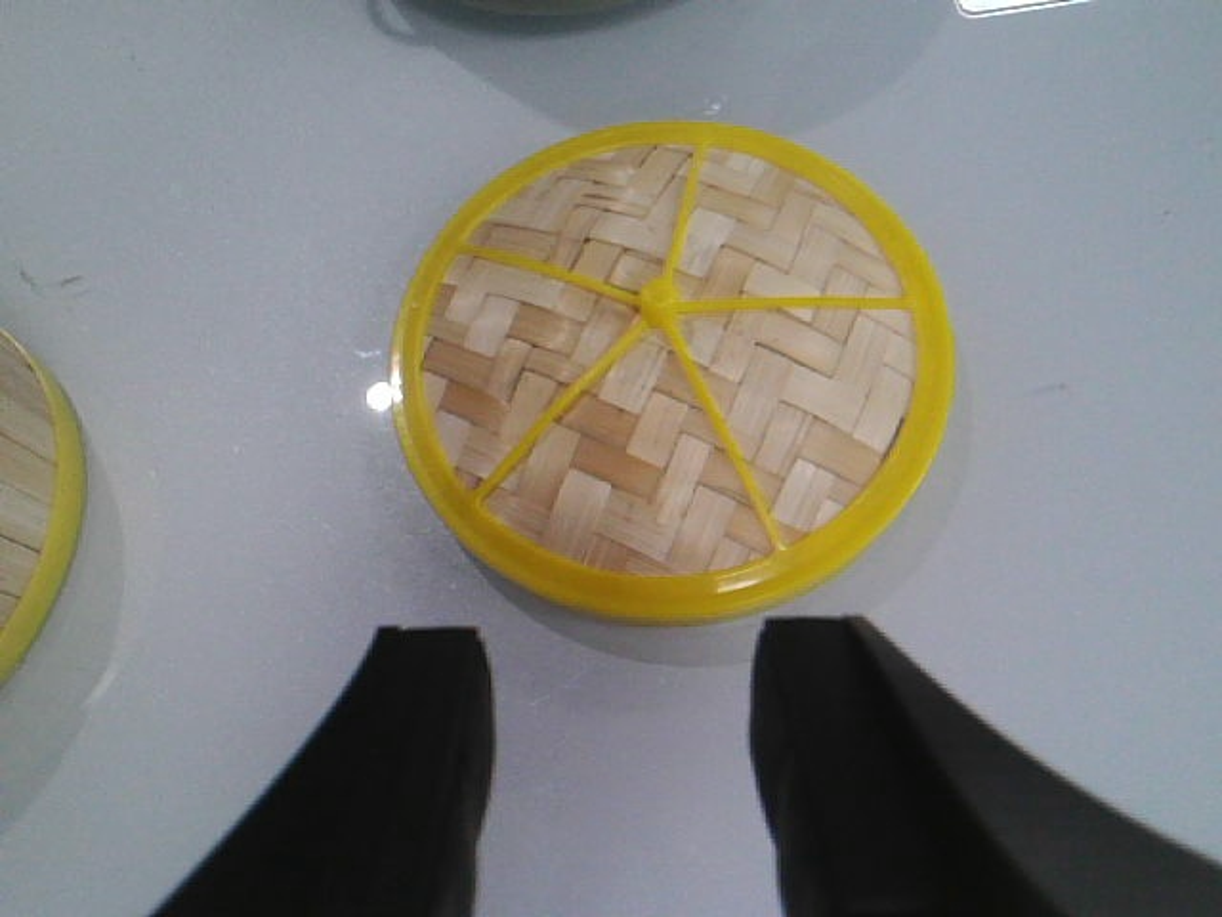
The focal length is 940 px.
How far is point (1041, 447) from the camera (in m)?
0.367
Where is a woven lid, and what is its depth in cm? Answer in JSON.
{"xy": [673, 342], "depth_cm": 35.3}
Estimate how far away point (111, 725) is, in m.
0.352
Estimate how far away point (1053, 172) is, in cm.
41.9
